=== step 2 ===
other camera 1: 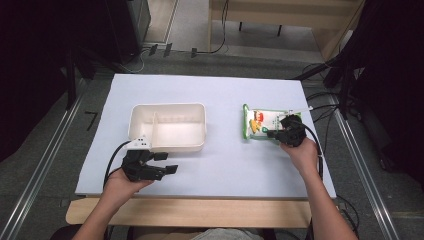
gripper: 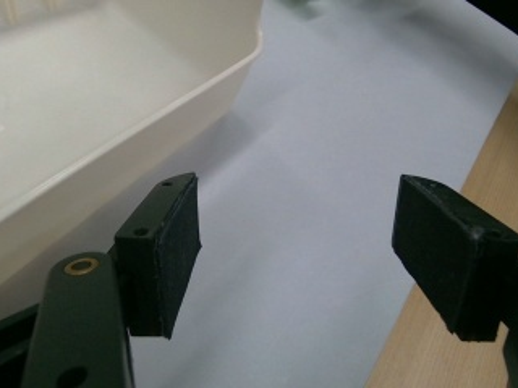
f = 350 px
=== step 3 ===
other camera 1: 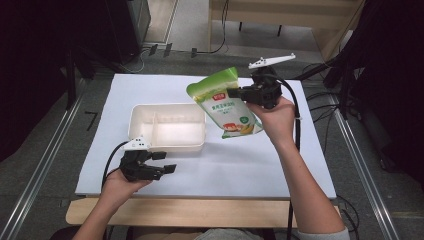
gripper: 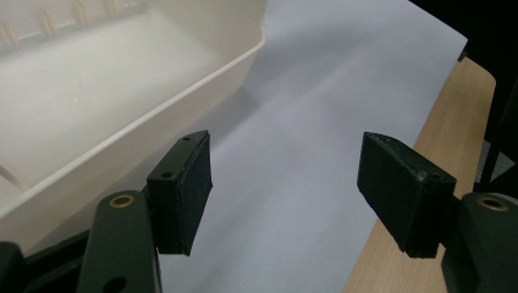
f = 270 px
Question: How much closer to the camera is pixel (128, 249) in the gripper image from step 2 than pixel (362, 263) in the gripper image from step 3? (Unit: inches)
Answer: 3.9

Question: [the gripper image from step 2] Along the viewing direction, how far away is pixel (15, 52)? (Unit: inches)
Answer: 7.6

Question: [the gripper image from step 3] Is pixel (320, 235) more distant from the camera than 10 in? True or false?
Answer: False

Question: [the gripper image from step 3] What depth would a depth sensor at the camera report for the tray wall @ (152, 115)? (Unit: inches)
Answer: 4.9

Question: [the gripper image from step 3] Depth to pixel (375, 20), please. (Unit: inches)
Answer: 14.4

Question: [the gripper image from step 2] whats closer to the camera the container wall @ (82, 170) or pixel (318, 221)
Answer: container wall @ (82, 170)

